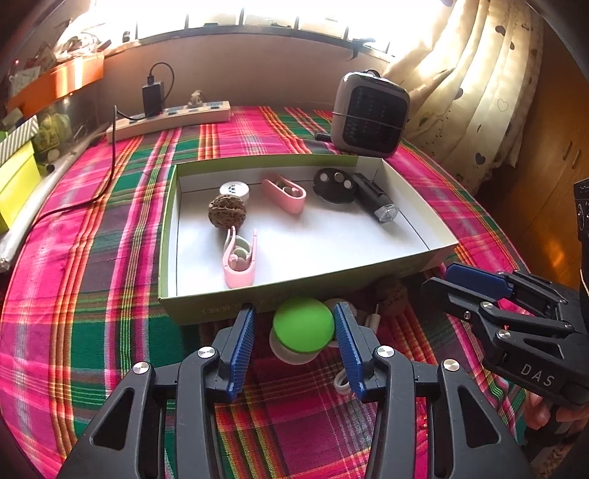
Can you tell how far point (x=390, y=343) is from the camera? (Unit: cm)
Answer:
14.2
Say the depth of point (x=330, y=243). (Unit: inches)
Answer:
7.6
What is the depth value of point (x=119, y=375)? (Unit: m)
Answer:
0.096
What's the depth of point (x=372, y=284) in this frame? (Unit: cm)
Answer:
15.8
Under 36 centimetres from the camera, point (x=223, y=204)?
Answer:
Yes.
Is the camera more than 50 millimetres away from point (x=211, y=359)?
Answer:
Yes.
